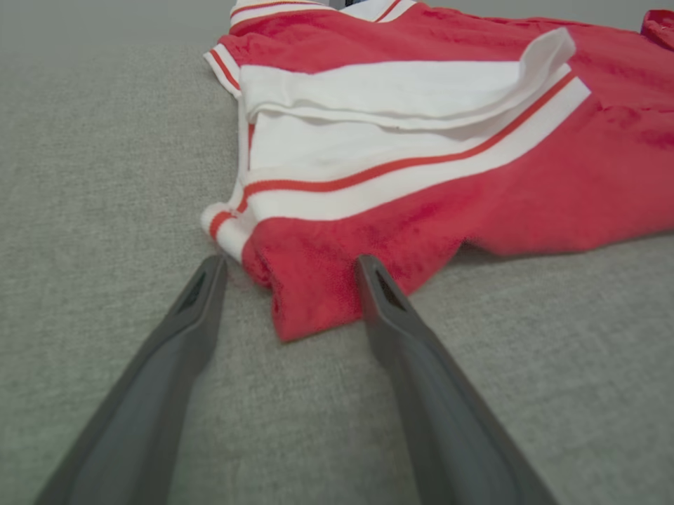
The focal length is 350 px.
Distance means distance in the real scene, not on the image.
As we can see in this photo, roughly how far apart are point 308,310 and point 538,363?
0.214ft

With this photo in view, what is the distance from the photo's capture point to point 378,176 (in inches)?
4.53

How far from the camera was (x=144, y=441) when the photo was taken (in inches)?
2.17

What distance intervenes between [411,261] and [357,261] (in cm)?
1.8

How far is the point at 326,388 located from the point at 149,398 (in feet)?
0.141

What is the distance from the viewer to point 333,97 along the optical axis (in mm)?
133

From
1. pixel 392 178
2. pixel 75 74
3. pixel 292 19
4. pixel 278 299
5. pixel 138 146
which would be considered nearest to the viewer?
pixel 278 299

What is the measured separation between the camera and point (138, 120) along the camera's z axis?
15.0 cm

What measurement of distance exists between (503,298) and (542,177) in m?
0.057

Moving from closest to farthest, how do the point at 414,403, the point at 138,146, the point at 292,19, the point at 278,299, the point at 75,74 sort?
the point at 414,403 < the point at 278,299 < the point at 138,146 < the point at 75,74 < the point at 292,19

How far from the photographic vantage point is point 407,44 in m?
0.213

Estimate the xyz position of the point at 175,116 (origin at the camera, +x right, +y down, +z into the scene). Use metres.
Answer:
(-0.077, -0.066, 0.155)

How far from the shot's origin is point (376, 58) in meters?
0.194

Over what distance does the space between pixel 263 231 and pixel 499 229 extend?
0.076 metres

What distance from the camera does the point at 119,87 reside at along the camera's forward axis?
17.2cm

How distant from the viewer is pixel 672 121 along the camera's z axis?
0.171 metres

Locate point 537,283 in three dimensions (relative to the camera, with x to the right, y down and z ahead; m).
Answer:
(0.064, 0.010, 0.115)

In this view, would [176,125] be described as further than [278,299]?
Yes

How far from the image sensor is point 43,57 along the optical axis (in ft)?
0.648

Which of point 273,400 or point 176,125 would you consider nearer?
point 273,400

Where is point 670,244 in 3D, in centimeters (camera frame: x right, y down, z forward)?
(12.5, -0.3, 13.5)

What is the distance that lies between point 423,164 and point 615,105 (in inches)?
5.59

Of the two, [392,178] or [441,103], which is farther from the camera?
[441,103]
